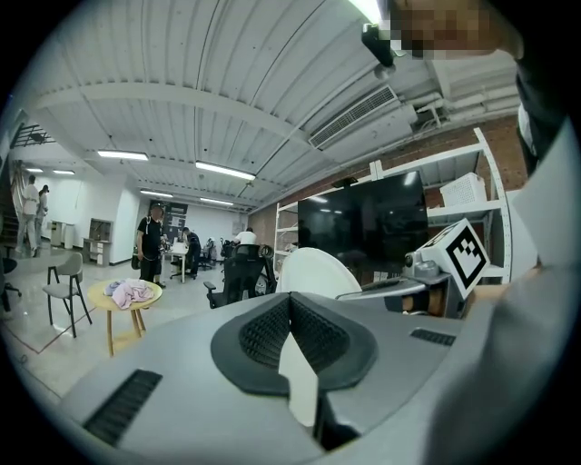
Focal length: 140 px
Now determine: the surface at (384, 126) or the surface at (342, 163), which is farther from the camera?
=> The surface at (342, 163).
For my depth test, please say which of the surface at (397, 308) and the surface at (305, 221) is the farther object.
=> The surface at (305, 221).
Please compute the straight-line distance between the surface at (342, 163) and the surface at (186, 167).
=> 3.37 m.
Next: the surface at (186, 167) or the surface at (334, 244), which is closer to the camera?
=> The surface at (334, 244).
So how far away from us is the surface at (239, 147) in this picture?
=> 2.28 m.
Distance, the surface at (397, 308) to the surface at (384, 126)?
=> 1.98 m.
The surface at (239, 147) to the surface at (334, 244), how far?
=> 2.40 m.
